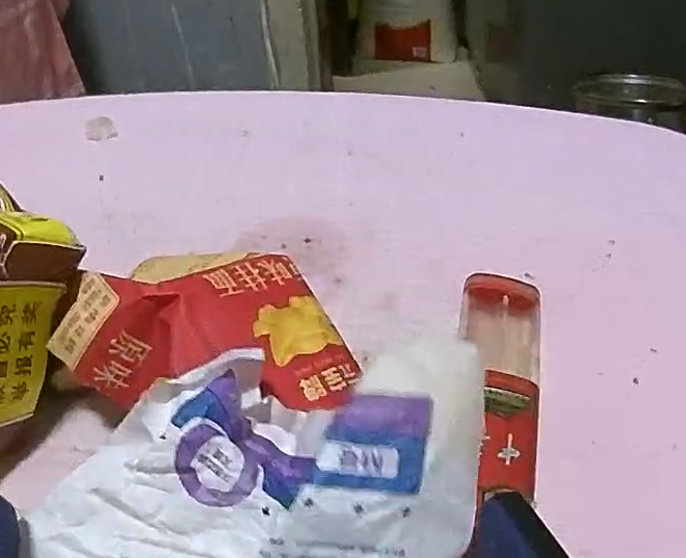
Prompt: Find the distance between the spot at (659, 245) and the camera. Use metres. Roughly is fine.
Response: Maybe 0.20 m.

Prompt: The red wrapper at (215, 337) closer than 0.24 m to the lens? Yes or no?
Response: Yes

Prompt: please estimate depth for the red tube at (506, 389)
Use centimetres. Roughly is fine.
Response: Approximately 15 cm.

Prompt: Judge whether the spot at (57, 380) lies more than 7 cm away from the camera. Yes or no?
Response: Yes

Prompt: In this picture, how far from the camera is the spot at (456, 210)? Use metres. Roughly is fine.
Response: It's 0.22 m away.

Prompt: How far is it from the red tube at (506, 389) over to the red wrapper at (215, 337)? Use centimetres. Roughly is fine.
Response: Somewhere around 7 cm.

